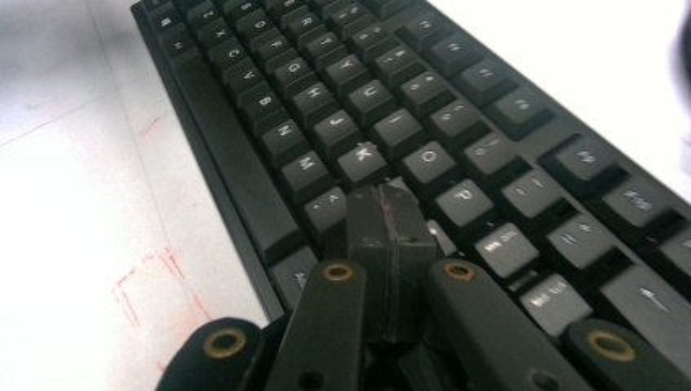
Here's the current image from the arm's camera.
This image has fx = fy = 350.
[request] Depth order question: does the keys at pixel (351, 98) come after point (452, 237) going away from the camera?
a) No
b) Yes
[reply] b
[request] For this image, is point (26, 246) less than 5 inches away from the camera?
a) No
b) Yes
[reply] a
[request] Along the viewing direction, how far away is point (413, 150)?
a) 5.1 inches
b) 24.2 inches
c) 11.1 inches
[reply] a
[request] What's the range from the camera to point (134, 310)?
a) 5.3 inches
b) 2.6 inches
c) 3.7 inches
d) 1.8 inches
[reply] a
